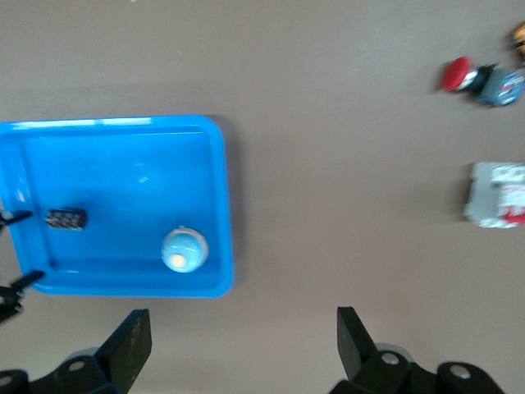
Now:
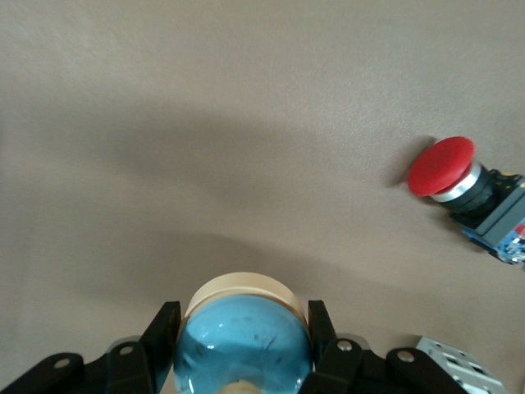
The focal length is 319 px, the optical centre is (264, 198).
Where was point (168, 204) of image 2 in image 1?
[330, 138]
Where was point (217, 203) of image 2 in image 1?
[353, 129]
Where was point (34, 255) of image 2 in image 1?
[272, 185]
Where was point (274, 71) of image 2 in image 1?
[364, 59]
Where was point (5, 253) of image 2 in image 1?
[258, 189]
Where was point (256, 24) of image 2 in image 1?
[350, 41]
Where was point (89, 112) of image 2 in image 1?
[284, 108]
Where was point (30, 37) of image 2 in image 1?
[251, 84]
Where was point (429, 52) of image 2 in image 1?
[434, 23]
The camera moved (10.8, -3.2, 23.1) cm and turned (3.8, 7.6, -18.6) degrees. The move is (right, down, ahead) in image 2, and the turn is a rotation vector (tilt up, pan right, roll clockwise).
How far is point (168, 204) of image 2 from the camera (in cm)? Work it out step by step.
Same point in image 1: (330, 138)
Lens distortion: small
Corrected for the turn = (330, 138) rotated by (-3.8, -7.6, 18.6) degrees = (299, 177)
Parallax in x = 299 - 168 = 131 px
Pixels from centre = 299 - 264 = 35 px
Depth = (focal length · move right - pixels from centre · move ahead) / parallax = (319 · 10.8 - 35 · 23.1) / 131 = (3445.2 - 808.5) / 131 = 2636.7 / 131 = 20.1 cm
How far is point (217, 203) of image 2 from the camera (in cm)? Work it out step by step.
Same point in image 1: (353, 129)
Lens distortion: small
Corrected for the turn = (353, 129) rotated by (-3.8, -7.6, 18.6) degrees = (322, 176)
Parallax in x = 322 - 217 = 105 px
Pixels from centre = 322 - 264 = 58 px
Depth = (focal length · move right - pixels from centre · move ahead) / parallax = (319 · 10.8 - 58 · 23.1) / 105 = (3445.2 - 1339.8) / 105 = 2105.4 / 105 = 20.1 cm
